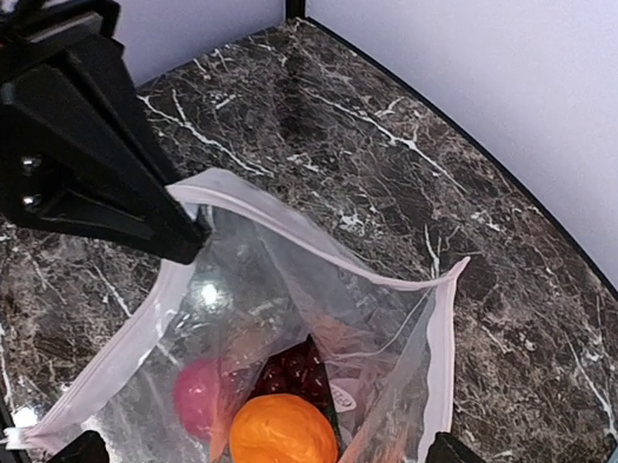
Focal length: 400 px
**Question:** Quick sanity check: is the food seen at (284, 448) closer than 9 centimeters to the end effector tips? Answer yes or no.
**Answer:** No.

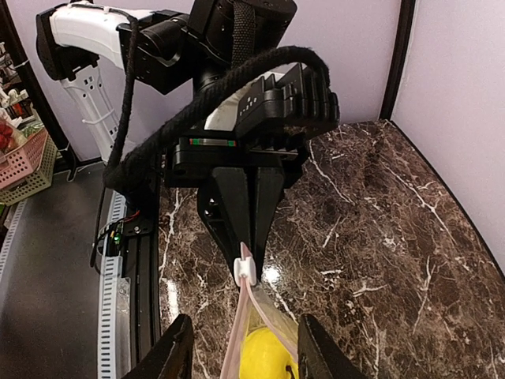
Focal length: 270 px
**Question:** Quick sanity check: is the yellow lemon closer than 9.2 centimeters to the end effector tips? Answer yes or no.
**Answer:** No.

